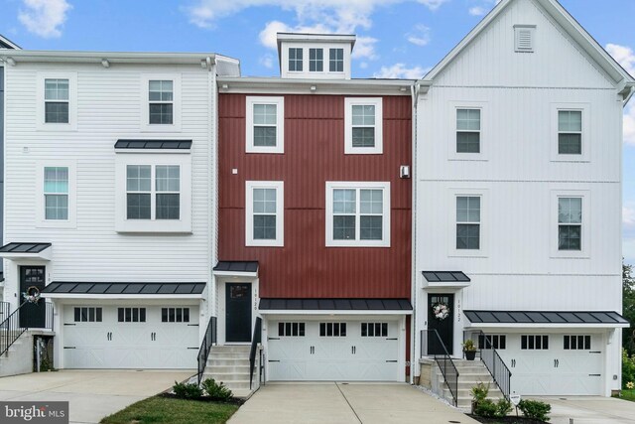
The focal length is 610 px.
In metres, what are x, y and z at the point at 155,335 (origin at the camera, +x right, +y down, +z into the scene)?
(-4.98, 3.78, 18.69)

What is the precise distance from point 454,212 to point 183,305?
8.85 m

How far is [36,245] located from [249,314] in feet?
22.0

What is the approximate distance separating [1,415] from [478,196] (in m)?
14.0

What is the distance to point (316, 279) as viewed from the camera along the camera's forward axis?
1909 centimetres

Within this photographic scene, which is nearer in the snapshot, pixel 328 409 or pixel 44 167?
pixel 328 409

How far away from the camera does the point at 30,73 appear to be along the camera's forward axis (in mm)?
18781

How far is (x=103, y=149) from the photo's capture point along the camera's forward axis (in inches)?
736

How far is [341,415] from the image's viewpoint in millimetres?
12914

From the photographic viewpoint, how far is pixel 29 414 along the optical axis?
1094 cm

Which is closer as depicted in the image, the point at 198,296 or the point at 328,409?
the point at 328,409

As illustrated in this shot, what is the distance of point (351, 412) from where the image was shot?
13367 mm

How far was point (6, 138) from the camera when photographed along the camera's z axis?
18.7 metres

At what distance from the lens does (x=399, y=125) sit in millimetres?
19438

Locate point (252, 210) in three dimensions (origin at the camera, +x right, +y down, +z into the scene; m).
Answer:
(-2.05, -0.06, 19.17)

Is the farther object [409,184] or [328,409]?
[409,184]

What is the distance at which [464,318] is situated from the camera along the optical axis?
18.4 meters

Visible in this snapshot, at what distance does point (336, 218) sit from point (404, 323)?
3.87 m

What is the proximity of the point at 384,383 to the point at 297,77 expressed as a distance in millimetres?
10576

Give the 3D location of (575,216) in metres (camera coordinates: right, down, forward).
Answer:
(8.08, 0.16, 19.03)

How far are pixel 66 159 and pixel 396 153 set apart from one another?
1022cm
